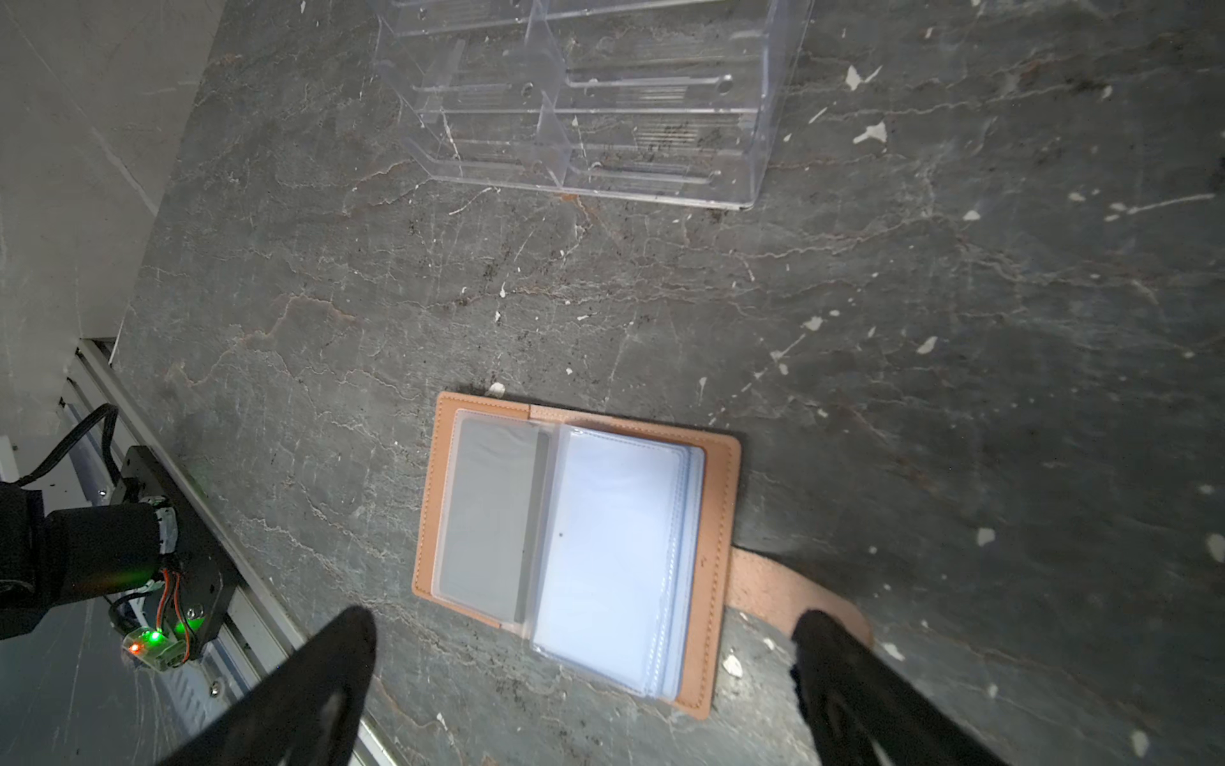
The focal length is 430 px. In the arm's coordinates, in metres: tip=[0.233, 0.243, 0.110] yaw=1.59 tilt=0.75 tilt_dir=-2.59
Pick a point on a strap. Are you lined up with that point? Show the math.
Strap: at (776, 594)
Going straight down, the gripper lands at: (678, 548)
Error right in the image: about 0.036 m
Error up in the image: about -0.014 m
Image right, in the arm's axes = (cos(yaw), sin(yaw)) = (cos(1.59), sin(1.59)) = (-0.019, 1.000)
Image up, in the arm's axes = (-sin(yaw), cos(yaw)) = (-1.000, -0.019)
Move = error right * image right + error up * image up = 0.036 * (-0.019, 1.000) + (-0.014) * (-1.000, -0.019) = (0.013, 0.036) m
Target = tip + move = (0.233, 0.243) + (0.013, 0.036) = (0.246, 0.279) m
Length of the move = sqrt(0.013^2 + 0.036^2) = 0.038 m
Lined up (within 0.02 m)? 0.038 >= 0.02, so no
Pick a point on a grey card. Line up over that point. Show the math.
Grey card: at (491, 517)
Going straight down, the gripper lands at: (678, 548)
Error right in the image: about -0.094 m
Error up in the image: about 0.007 m
Image right, in the arm's axes = (cos(yaw), sin(yaw)) = (cos(1.59), sin(1.59)) = (-0.019, 1.000)
Image up, in the arm's axes = (-sin(yaw), cos(yaw)) = (-1.000, -0.019)
Move = error right * image right + error up * image up = -0.094 * (-0.019, 1.000) + 0.007 * (-1.000, -0.019) = (-0.005, -0.094) m
Target = tip + move = (0.233, 0.243) + (-0.005, -0.094) = (0.228, 0.149) m
Length of the move = sqrt((-0.005)^2 + (-0.094)^2) = 0.094 m
Lined up already (within 0.02 m)? 0.094 >= 0.02, so no
